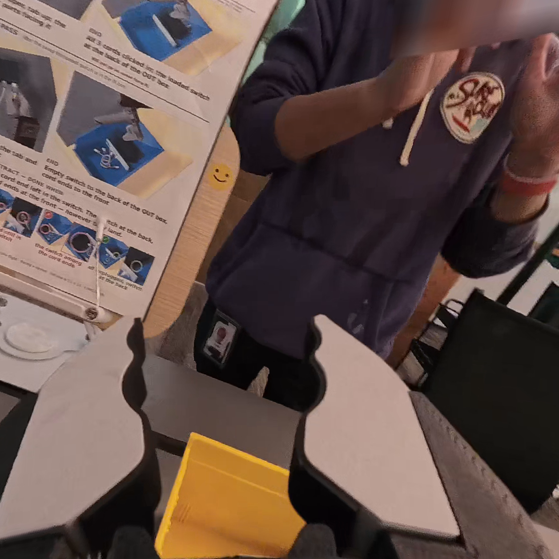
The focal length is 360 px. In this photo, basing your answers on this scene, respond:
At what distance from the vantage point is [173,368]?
528 millimetres

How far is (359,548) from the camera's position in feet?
0.20

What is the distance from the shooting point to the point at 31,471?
0.06m

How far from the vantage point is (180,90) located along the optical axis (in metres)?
0.36

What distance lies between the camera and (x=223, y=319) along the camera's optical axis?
654 mm

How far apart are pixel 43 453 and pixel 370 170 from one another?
570 millimetres

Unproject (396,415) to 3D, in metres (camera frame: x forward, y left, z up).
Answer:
(0.085, -0.026, -0.033)

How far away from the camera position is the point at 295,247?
0.60 metres

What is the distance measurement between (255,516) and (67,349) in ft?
1.07

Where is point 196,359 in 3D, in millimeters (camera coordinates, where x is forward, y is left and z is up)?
(698, 175, -169)

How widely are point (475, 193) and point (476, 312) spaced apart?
27.7 centimetres

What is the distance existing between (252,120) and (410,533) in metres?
0.53

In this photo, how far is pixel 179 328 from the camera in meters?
2.06

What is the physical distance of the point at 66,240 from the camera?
330 millimetres

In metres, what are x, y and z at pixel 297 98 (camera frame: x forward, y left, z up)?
(0.496, -0.014, 0.215)

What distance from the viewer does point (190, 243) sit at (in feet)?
1.18

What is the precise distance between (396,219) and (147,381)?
0.44 meters

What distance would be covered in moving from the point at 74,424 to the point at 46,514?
22 mm
